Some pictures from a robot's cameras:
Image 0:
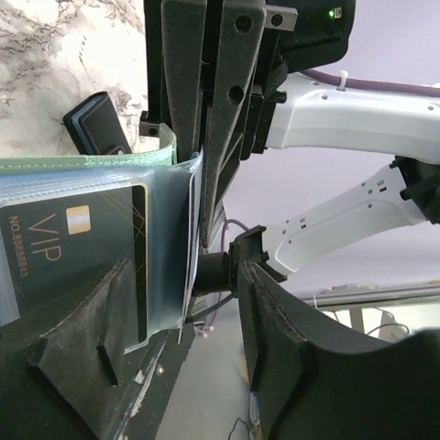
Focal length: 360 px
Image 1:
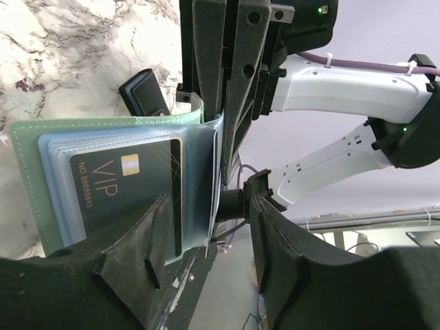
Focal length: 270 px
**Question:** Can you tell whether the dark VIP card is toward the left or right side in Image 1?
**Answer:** Left.

